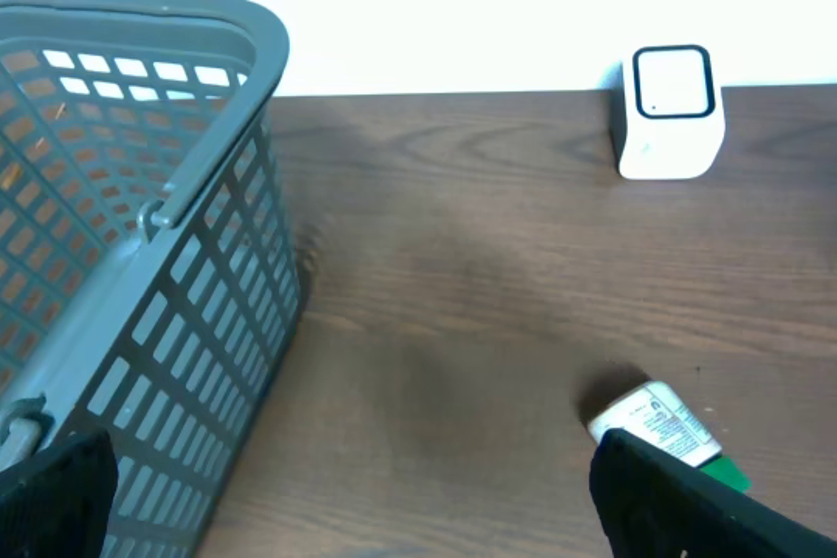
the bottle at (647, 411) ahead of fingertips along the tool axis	7.9 inches
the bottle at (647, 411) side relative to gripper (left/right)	right
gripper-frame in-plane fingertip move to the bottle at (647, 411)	right 8.1 inches, then down 6.4 inches
